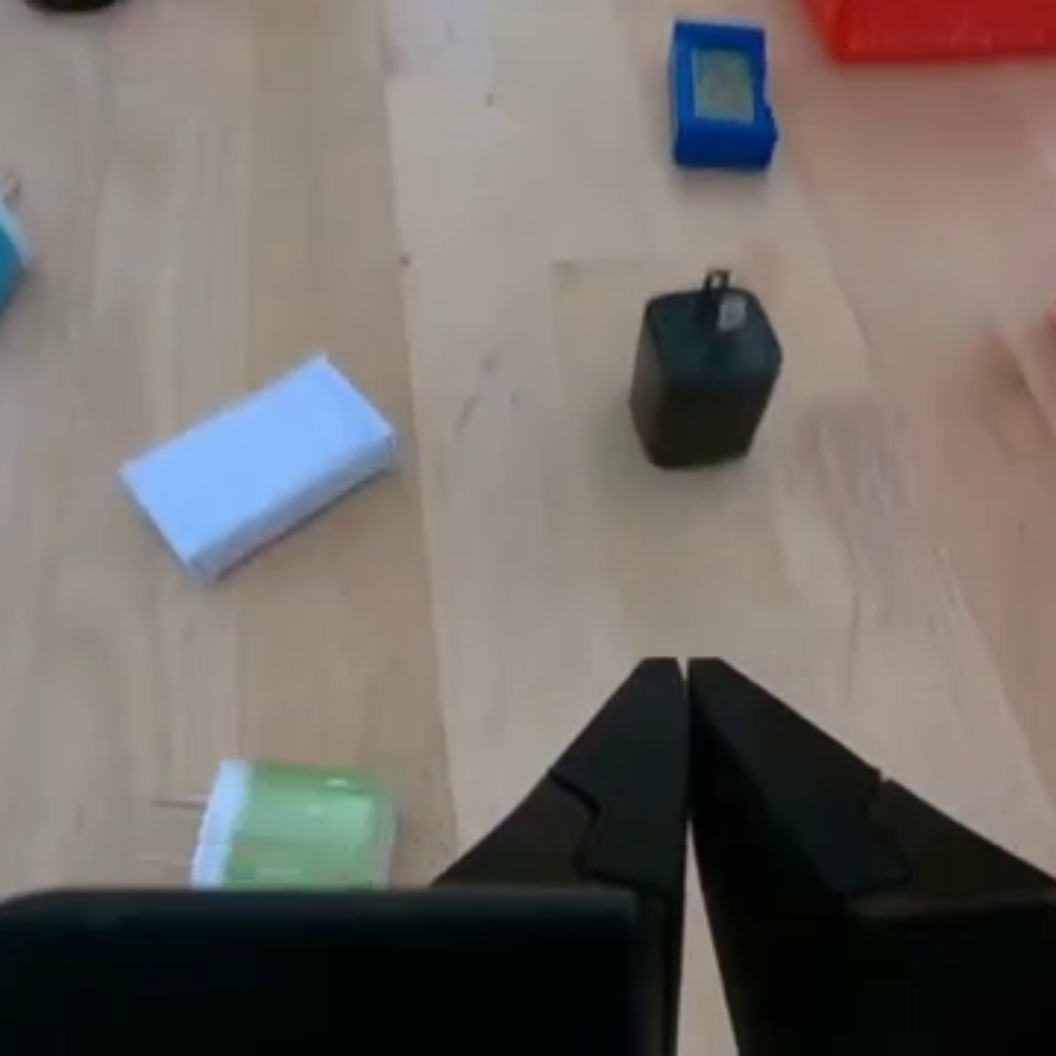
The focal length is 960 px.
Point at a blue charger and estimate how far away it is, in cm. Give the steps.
Position in the image: (723, 121)
Endpoints: (673, 95), (767, 95)
Size in the image = 767 - 673 = 94 px
Physical size: about 3.4 cm
Depth = focal length * physical size / size in the image = 960 * 3.4 / 94 = 34.7 cm
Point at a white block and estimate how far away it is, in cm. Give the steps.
Position in the image: (247, 473)
Endpoints: (158, 529), (361, 400)
Size in the image = sqrt((361 - 158)^2 + (529 - 400)^2) = 241 px
Physical size: about 6.0 cm
Depth = focal length * physical size / size in the image = 960 * 6.0 / 241 = 23.9 cm
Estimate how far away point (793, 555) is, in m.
0.26
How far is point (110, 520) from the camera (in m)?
0.25
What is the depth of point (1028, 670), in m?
0.25
